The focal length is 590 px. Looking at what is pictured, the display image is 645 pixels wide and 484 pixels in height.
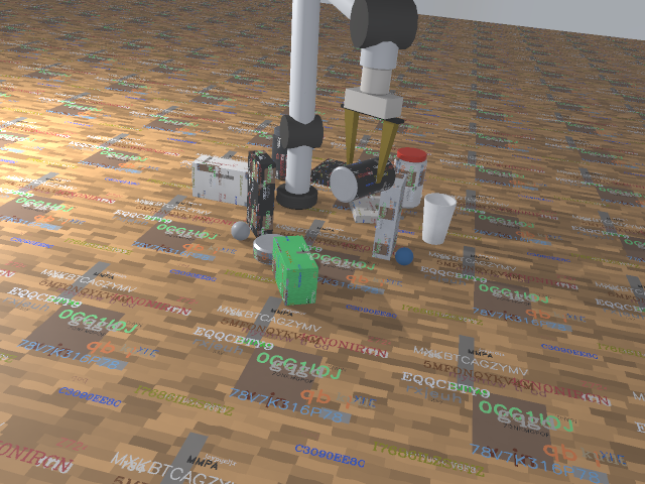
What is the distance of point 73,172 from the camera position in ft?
5.217

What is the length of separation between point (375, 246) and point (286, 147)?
0.341 metres

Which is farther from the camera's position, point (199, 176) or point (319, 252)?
point (199, 176)

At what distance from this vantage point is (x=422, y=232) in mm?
1408

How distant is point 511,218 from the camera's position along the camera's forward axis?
1.567 metres

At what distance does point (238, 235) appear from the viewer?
1312 millimetres

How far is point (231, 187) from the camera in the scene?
1.480 meters

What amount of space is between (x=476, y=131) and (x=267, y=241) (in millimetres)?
1274

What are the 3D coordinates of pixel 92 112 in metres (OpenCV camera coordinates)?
(-0.804, -0.452, 2.063)

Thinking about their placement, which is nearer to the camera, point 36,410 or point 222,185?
point 36,410

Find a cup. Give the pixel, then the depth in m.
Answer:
[436, 217], 1.355 m

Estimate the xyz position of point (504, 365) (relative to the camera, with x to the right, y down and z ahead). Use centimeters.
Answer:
(31.4, 21.3, 102.0)

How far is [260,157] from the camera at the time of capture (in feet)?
4.264

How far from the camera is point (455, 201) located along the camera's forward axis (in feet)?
4.503

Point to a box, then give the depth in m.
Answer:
(389, 218), 1.265 m

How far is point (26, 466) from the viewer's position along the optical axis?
0.759 m

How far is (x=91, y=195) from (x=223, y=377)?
0.764 meters

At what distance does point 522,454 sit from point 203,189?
986mm

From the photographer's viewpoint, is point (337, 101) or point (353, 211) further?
point (337, 101)
